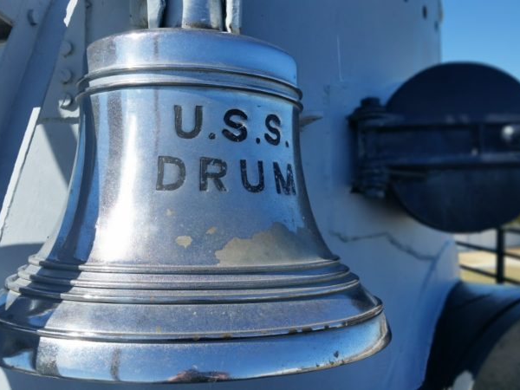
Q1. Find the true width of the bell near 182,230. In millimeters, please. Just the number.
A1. 277

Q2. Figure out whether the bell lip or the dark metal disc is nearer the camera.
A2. bell lip

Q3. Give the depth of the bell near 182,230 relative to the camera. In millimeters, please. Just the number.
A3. 647

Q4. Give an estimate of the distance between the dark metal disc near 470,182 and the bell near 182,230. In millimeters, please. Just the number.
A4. 498

